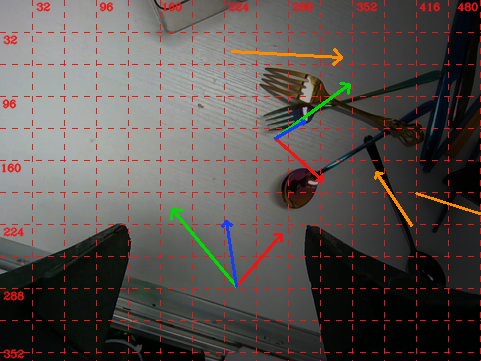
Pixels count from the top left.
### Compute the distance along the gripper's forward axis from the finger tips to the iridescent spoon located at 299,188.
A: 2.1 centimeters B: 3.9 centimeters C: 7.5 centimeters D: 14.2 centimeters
D

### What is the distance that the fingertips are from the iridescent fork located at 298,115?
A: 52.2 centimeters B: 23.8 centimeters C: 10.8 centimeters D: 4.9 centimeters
B

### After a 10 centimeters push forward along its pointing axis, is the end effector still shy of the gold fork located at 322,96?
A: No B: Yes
B

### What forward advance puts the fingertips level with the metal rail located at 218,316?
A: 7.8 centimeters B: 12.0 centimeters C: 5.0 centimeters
C

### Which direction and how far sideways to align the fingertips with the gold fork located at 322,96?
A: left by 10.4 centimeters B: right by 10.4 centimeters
B

